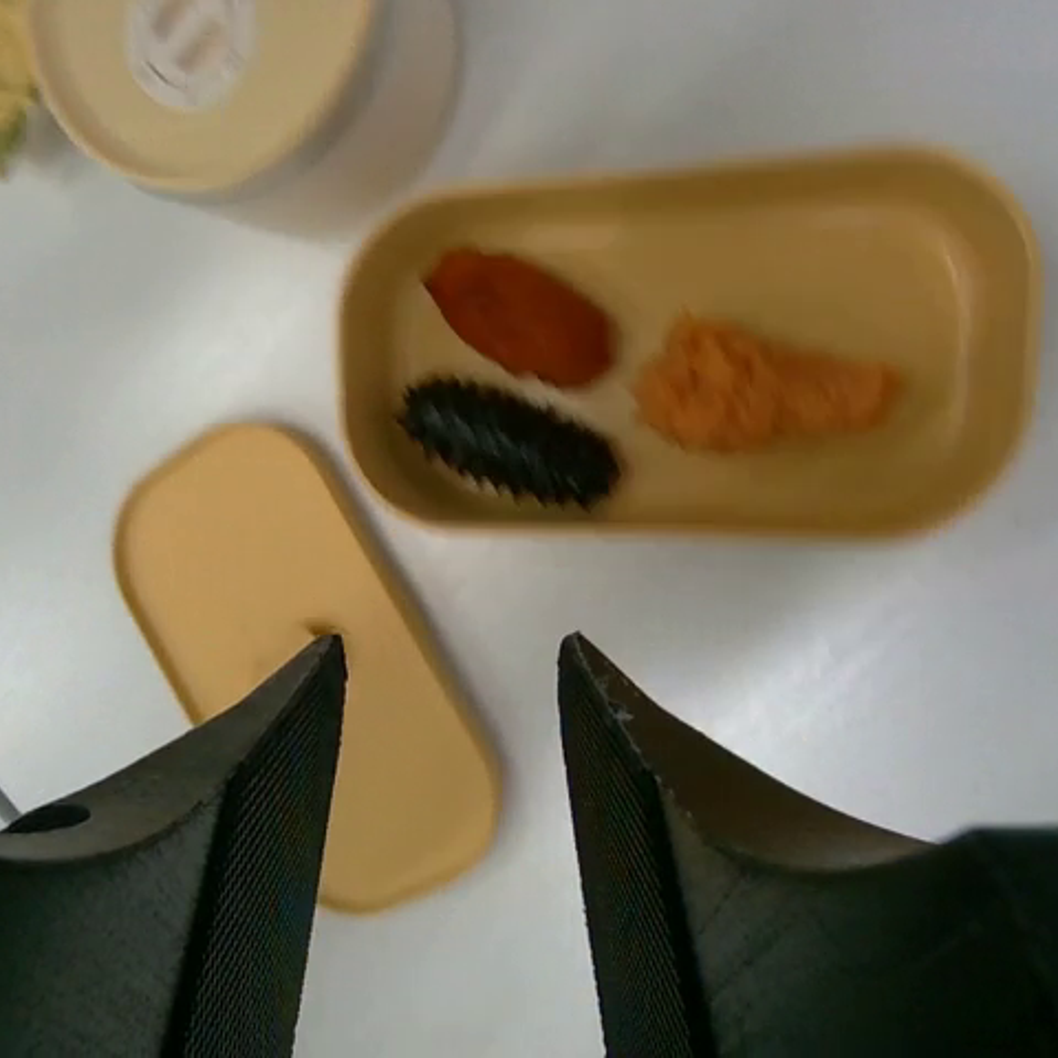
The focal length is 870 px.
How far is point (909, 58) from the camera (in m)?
0.247
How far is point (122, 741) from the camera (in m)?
0.361
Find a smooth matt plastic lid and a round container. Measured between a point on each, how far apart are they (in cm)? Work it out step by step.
Smooth matt plastic lid: pixel (190, 93), depth ≈ 24.4 cm
Round container: pixel (283, 111), depth ≈ 23.3 cm
Difference across the image ≈ 3.1 cm
Depth difference = 24.4 - 23.3 = 1.1 cm
Distance = √(difference across the image² + depth difference²) = √(3.1² + 1.1²) = 3.3 cm
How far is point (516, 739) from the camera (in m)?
0.307
